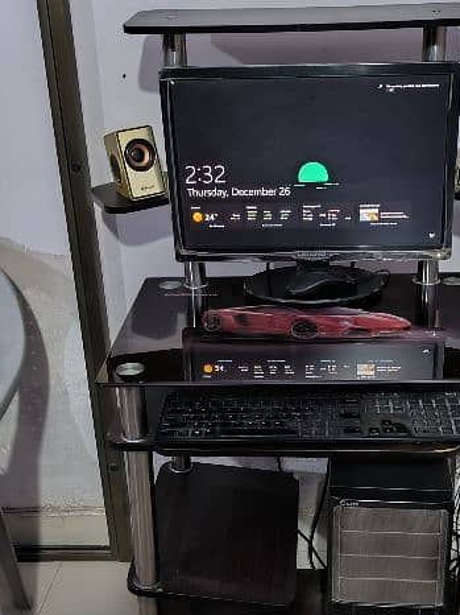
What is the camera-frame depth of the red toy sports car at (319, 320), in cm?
162.4
